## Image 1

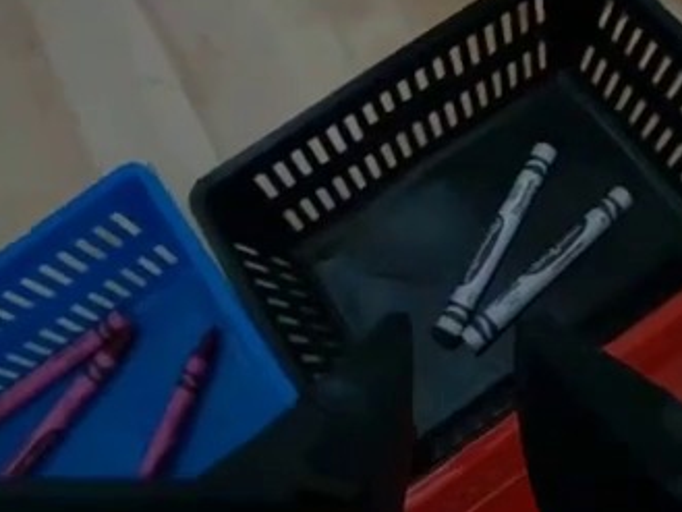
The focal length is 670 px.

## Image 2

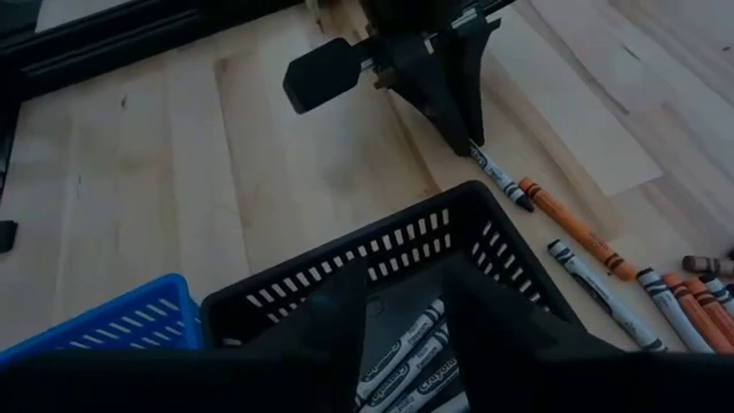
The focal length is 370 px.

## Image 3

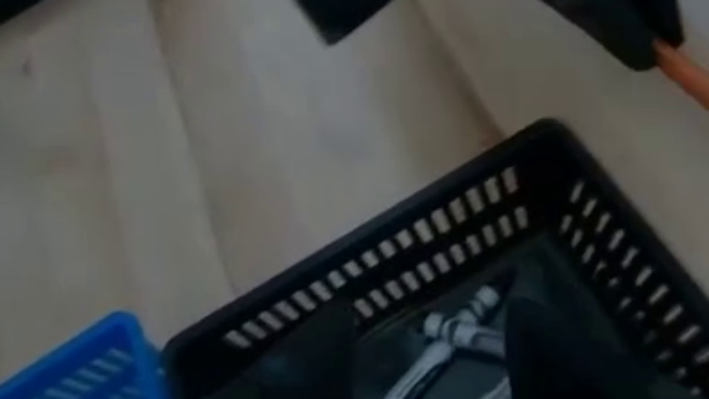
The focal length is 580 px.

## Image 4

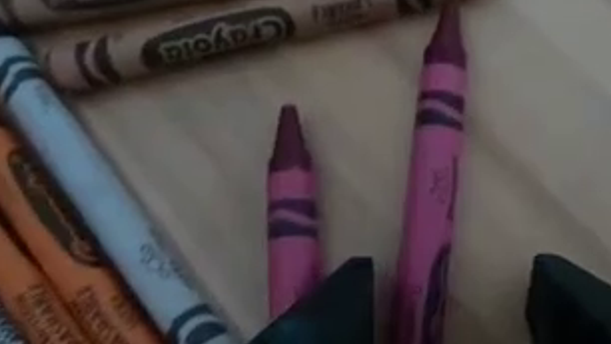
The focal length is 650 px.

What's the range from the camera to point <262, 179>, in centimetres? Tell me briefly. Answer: Around 12.1 cm.
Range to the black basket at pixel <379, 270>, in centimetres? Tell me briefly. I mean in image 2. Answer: It's 21.2 cm away.
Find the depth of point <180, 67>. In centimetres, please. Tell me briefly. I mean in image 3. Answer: The depth is 33.2 cm.
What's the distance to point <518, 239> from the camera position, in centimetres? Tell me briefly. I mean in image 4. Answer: It's about 10.8 cm away.
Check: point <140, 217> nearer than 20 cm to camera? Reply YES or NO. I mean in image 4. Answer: YES
